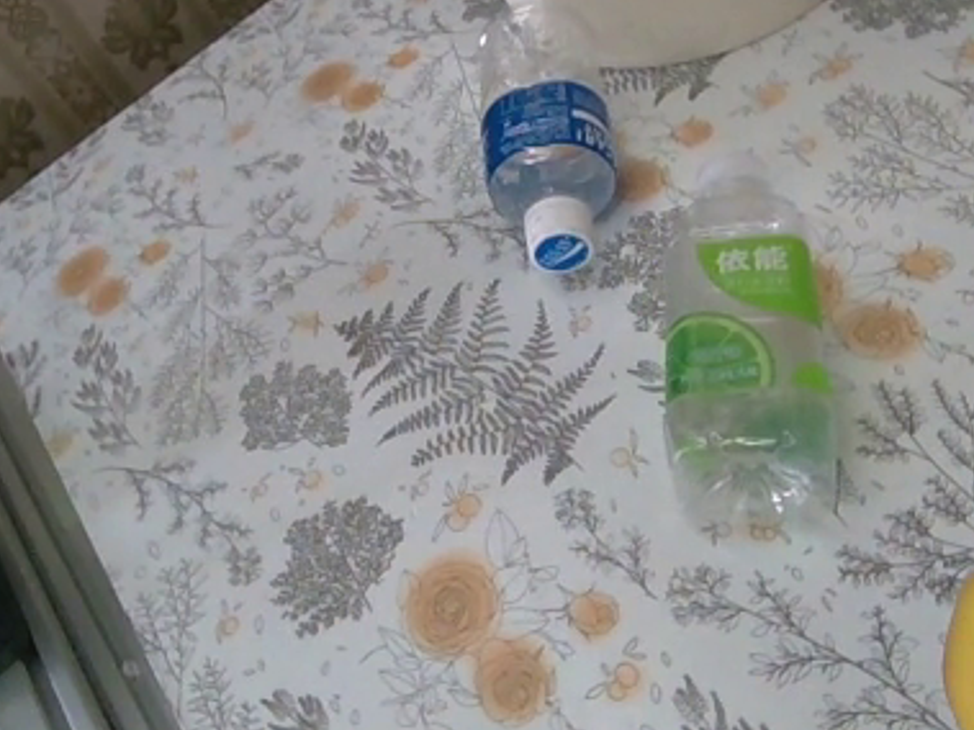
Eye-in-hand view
Question: To stop the green label at (767,273) from being pushed sideways into the blue label at (548,114), which side of the green label at (767,273) should a stopper go on, left or right, as the camera sees it?
Answer: left

Question: Scanning the image like a line of English text, which would you come to first, the blue label at (548,114) or the green label at (767,273)?
Answer: the blue label

Question: If rows were numbered upward starting from the bottom edge, which of the blue label at (548,114) or the green label at (767,273) would be in a lower-numbered row?
Answer: the green label

